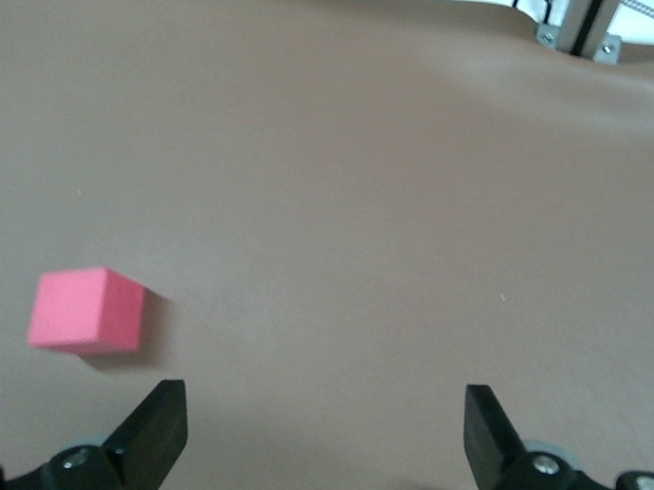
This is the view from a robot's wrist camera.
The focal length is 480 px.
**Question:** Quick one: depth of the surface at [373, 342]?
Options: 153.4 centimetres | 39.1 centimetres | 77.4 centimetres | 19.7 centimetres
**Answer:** 39.1 centimetres

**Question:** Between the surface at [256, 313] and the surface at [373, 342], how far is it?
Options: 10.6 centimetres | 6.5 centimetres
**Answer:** 10.6 centimetres

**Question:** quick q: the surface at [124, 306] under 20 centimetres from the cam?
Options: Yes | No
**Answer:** No

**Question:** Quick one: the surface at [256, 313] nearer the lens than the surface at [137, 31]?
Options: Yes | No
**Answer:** Yes

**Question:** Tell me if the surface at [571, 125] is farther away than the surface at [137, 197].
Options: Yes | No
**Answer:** No

